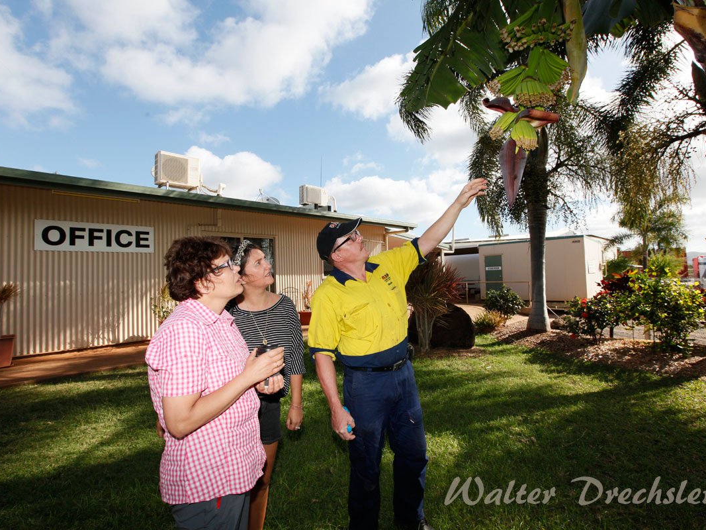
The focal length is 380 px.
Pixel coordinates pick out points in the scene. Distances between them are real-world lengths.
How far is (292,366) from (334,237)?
991 millimetres

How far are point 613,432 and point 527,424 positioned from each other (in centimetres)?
84

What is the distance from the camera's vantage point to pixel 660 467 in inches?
131

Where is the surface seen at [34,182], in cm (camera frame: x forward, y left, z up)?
(755, 618, 160)

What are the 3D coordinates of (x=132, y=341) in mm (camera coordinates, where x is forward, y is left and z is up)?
(10085, 5742, -1989)

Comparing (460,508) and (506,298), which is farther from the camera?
(506,298)

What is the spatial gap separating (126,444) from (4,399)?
3.06m

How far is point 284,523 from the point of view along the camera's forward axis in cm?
288

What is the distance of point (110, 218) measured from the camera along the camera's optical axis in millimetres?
9658

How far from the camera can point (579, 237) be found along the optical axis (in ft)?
67.2

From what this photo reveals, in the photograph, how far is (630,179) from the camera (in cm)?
734

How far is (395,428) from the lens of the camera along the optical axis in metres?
2.57

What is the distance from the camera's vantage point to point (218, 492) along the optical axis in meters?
1.62

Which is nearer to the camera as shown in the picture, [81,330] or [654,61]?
[654,61]

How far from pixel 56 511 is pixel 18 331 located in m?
7.22

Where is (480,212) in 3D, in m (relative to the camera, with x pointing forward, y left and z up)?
(12.04, -4.00, 1.63)

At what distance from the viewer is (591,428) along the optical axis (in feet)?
13.7

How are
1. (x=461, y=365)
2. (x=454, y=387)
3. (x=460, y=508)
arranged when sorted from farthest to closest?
(x=461, y=365), (x=454, y=387), (x=460, y=508)

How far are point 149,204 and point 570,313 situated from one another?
10.8m

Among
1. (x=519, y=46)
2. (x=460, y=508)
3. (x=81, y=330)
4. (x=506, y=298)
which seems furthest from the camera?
(x=506, y=298)

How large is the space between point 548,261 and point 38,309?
2233 centimetres

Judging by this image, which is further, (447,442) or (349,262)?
(447,442)

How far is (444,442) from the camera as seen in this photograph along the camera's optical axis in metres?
3.96
